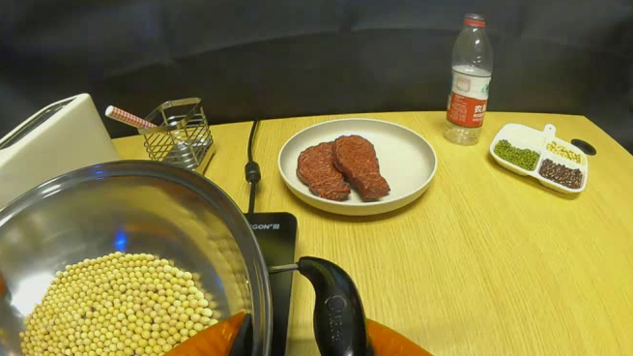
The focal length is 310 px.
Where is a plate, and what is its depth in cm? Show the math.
Position in the image: (402, 148)
Endpoints: (278, 166), (436, 166)
Size in pixels = 436 - 278 = 158 px
Physical size ≈ 20.1 cm
Depth = focal length * physical size / size in pixels = 310 * 20.1 / 158 = 39.4 cm
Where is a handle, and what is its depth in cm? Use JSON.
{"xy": [338, 303], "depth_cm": 11.3}
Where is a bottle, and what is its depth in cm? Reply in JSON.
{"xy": [471, 49], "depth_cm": 33.3}
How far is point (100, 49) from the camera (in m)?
0.464
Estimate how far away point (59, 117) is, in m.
0.303
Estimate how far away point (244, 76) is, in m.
0.497
